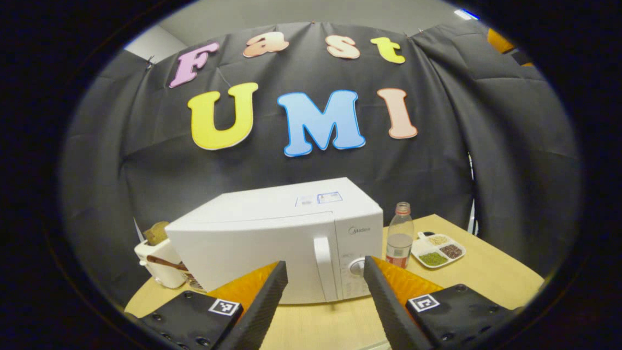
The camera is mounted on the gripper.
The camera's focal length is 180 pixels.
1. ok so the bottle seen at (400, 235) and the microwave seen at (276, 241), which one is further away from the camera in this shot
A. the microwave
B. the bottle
B.
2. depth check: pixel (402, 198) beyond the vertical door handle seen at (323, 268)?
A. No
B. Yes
B.
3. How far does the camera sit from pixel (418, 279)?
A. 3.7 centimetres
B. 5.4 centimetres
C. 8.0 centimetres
C.
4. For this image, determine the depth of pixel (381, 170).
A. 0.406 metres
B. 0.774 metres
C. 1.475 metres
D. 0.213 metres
B.
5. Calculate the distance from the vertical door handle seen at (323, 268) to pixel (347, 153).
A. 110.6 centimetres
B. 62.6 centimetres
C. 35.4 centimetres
B.
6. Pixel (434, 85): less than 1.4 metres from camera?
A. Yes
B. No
A.
